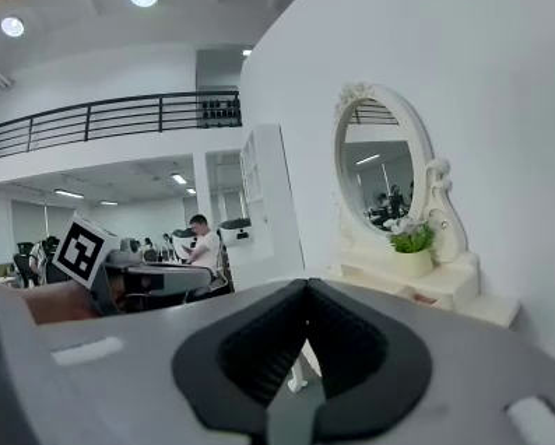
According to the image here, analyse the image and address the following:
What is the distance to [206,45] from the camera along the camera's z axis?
3827mm

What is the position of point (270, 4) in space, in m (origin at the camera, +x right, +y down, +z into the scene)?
(-0.401, -5.571, 3.727)

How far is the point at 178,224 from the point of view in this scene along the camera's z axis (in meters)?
5.905

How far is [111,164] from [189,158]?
155.3 cm

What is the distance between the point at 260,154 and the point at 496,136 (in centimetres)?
170.3

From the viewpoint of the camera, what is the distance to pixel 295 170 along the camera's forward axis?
167.8 cm

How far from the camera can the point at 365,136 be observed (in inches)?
32.86

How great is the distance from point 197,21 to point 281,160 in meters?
5.033

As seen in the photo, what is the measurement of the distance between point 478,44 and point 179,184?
19.676ft

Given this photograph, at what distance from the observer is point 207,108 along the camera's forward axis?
384.9 centimetres

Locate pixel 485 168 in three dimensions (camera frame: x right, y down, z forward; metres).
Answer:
(0.555, -0.115, 0.393)

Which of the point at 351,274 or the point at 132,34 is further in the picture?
the point at 132,34

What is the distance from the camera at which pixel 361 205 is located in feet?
3.223

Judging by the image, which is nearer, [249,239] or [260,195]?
[260,195]

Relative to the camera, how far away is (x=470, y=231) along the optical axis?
48.2 centimetres

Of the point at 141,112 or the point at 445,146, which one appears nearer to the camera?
the point at 445,146

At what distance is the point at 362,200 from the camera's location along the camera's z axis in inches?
38.13

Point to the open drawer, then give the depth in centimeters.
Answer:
[422, 297], 53.7 centimeters
